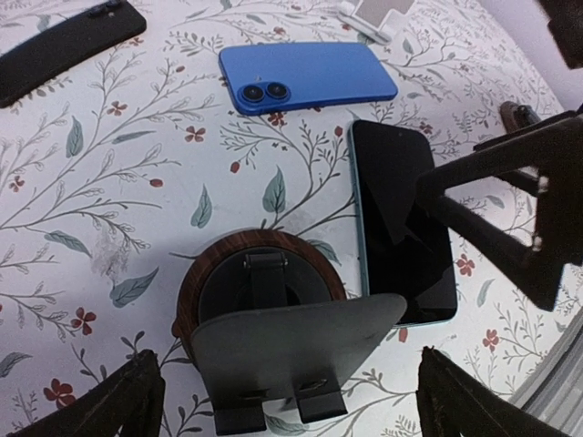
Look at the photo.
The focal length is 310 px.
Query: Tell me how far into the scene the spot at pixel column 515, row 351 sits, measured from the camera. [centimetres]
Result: 19.0 centimetres
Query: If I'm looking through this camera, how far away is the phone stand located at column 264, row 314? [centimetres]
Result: 7.6 centimetres
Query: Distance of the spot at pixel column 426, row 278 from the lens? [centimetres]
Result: 18.5 centimetres
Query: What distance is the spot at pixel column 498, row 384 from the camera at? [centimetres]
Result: 17.6 centimetres
